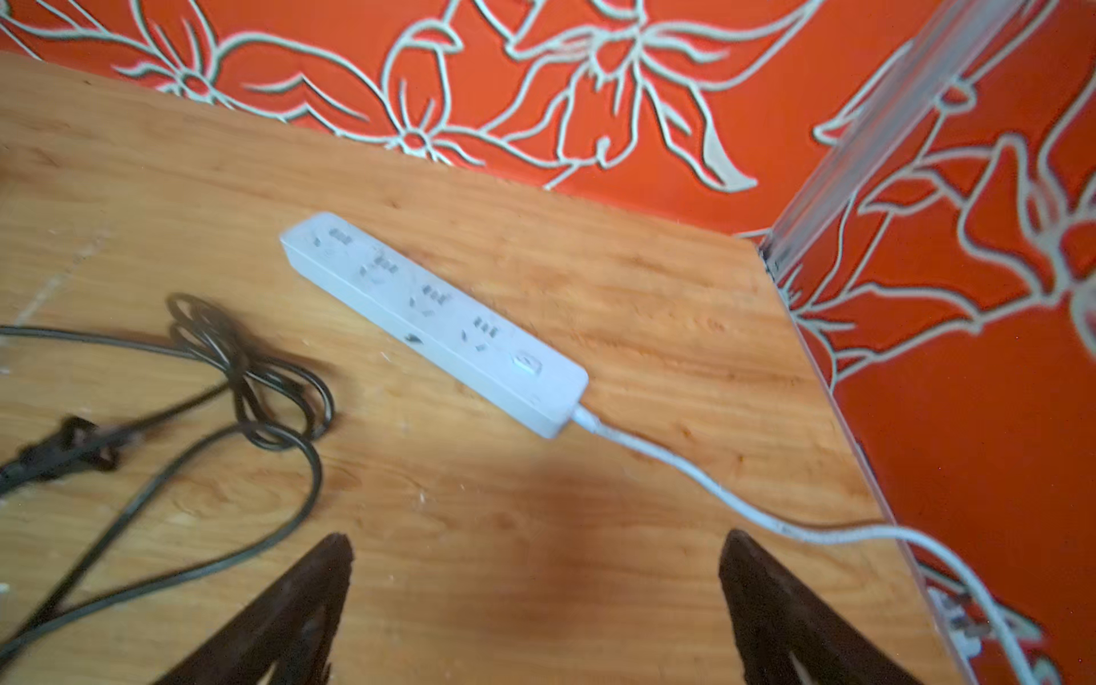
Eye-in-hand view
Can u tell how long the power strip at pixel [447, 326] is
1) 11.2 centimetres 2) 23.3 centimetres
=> 2
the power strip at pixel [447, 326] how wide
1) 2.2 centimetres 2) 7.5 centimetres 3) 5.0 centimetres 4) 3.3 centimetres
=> 3
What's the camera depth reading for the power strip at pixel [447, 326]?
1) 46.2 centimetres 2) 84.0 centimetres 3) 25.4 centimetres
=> 3
